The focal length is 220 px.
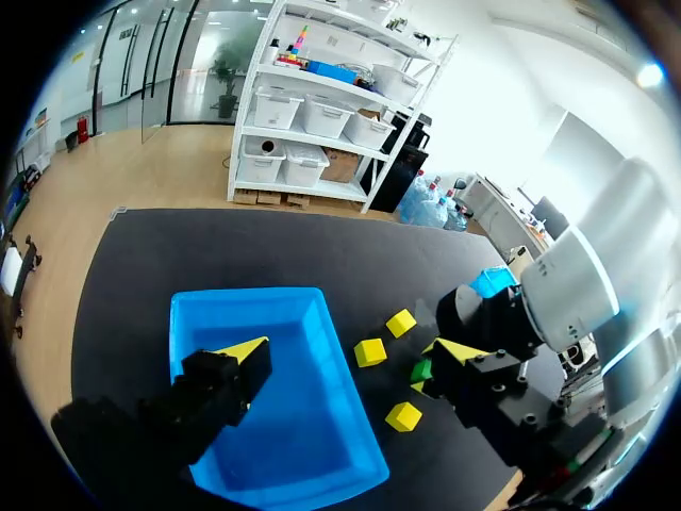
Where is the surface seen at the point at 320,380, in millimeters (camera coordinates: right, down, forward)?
(-36, 146, 242)

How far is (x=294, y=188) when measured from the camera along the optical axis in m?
1.518

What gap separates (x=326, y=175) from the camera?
1.680m

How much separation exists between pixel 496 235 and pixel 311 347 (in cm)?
329.1

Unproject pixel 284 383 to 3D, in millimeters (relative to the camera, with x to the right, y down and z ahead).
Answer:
(-78, 146, 227)

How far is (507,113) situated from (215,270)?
3.348 m

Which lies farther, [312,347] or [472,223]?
[472,223]

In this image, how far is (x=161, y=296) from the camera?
222 millimetres

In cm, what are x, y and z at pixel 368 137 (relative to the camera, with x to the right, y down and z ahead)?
(12.5, -85.1, 139.5)

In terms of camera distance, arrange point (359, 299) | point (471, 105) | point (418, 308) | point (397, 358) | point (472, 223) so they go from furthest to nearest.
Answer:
point (472, 223) > point (471, 105) > point (418, 308) > point (359, 299) > point (397, 358)

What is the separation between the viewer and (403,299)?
399mm

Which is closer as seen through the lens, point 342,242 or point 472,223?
point 342,242

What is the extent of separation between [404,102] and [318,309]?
1555 millimetres

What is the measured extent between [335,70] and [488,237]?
114.15 inches

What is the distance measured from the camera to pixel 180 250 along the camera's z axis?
0.277 meters

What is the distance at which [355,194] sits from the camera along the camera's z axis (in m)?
1.771

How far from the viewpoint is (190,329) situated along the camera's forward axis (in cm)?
21.1

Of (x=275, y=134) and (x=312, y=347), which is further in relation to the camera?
(x=275, y=134)

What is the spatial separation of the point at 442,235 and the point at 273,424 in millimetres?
638

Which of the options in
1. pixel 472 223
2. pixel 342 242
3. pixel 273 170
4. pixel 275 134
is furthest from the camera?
pixel 472 223

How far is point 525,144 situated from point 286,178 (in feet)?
11.183

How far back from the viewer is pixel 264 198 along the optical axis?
1.491 meters

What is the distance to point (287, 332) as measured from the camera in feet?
0.893
